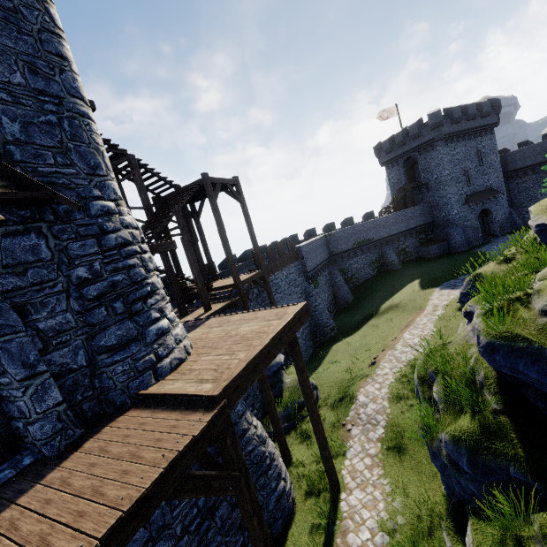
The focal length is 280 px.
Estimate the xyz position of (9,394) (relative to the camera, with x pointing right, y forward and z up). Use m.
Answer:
(-4.80, 5.21, -2.20)

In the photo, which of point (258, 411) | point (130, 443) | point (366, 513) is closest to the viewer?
point (130, 443)

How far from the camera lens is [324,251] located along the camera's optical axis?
3192 centimetres

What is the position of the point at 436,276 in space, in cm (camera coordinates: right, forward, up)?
(1587, 2745, -24)

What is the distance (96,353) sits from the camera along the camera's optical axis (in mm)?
6257

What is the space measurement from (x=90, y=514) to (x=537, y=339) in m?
7.73

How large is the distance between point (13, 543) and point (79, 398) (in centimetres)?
253

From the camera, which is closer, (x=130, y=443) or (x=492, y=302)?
(x=130, y=443)

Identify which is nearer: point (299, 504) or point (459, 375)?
point (459, 375)

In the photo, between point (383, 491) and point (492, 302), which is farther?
point (383, 491)

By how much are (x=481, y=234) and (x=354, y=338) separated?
25.9 metres

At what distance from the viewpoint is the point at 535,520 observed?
14.9ft

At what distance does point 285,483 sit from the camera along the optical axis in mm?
8919

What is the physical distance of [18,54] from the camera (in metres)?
6.04

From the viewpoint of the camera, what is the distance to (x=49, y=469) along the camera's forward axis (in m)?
4.78

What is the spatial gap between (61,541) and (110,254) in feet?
16.9

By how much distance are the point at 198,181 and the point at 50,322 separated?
10.9 m

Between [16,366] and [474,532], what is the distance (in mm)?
8442

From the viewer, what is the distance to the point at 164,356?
279 inches

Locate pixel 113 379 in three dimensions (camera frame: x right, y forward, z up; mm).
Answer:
(-3502, 6257, -2319)

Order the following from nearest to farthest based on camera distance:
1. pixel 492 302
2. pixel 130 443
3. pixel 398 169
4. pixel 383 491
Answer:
pixel 130 443 → pixel 492 302 → pixel 383 491 → pixel 398 169

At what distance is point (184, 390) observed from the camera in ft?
19.3

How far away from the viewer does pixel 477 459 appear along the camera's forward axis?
5.47 metres
